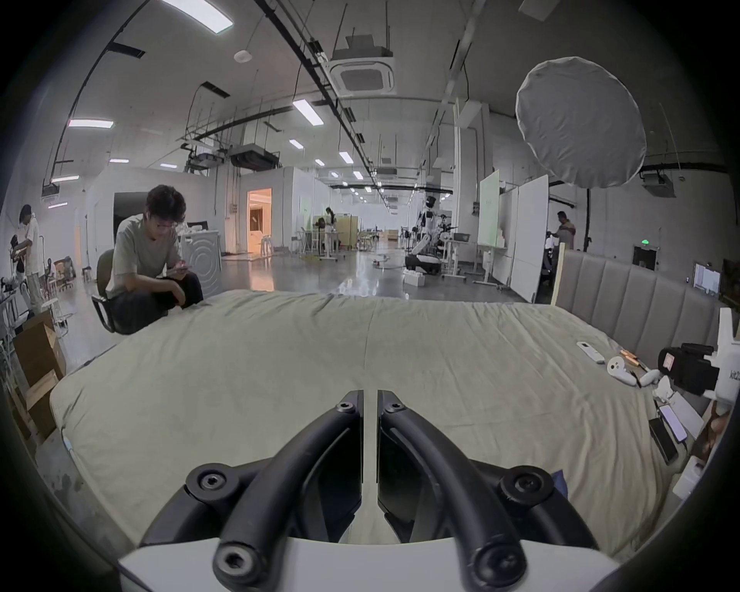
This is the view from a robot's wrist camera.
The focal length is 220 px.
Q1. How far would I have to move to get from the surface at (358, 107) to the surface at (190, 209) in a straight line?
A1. 604.9 cm.

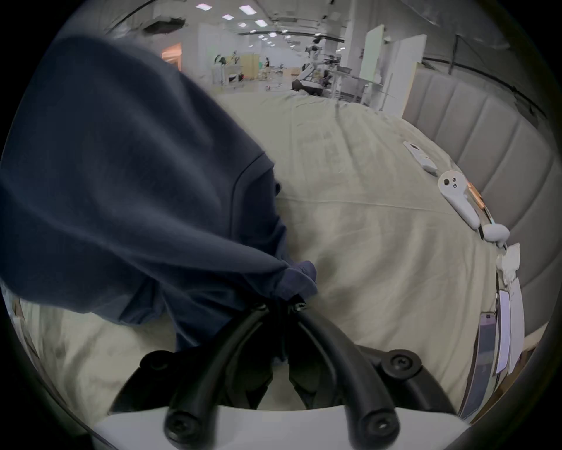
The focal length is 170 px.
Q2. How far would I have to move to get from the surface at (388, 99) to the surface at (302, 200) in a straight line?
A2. 332.0 cm.

